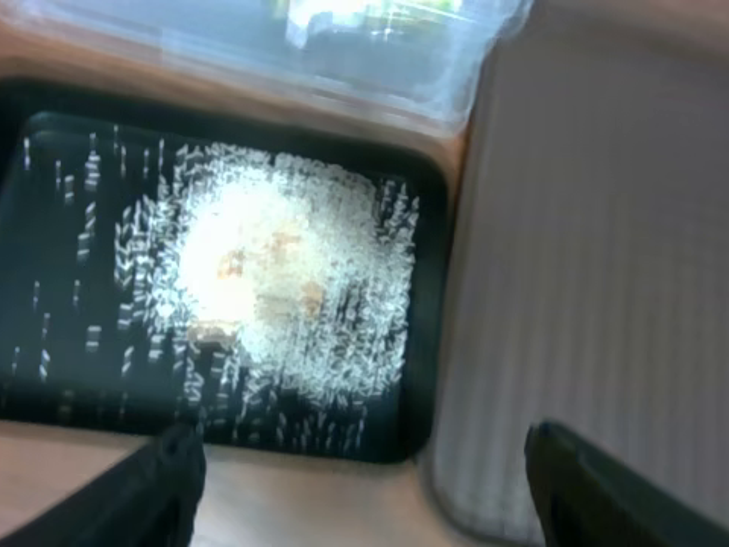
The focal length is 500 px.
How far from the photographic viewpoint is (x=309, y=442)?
0.275 meters

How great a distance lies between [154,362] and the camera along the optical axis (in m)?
0.272

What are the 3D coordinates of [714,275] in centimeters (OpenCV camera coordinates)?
(24.6, 0.2, 34.5)

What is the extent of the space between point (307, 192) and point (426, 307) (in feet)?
0.340

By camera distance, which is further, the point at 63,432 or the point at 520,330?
the point at 520,330

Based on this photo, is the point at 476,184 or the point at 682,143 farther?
the point at 682,143

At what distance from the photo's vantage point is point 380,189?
0.323 meters

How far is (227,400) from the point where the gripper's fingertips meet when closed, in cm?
19.7

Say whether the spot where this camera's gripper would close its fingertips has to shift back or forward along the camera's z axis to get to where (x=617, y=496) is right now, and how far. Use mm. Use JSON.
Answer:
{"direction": "back", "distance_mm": 29}

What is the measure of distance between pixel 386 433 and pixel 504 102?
243 millimetres

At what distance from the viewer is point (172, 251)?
28.9 centimetres

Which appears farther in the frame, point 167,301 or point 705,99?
point 705,99

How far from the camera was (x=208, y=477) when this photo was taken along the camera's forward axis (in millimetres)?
263

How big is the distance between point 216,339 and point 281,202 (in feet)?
0.301

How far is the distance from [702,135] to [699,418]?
8.34 inches

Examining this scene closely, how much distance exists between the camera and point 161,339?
27.5 centimetres

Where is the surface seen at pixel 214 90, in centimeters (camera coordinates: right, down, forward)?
(-9.9, -12.0, 32.3)

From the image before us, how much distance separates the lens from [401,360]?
296 mm

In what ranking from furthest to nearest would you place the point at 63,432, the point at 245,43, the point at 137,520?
the point at 245,43, the point at 63,432, the point at 137,520

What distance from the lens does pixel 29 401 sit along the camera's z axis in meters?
0.257

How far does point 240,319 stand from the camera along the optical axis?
0.284 m

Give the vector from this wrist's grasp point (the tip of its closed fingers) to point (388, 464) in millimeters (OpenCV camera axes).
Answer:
(15, 74, 184)

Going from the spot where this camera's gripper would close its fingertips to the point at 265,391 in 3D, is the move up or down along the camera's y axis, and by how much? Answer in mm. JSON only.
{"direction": "down", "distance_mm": 33}

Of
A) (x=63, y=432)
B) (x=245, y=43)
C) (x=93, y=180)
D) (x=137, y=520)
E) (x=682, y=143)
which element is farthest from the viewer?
(x=682, y=143)

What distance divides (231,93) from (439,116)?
0.465 feet

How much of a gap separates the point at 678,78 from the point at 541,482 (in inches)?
16.32

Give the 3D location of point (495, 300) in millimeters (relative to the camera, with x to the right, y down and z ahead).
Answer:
(83, 17, 314)
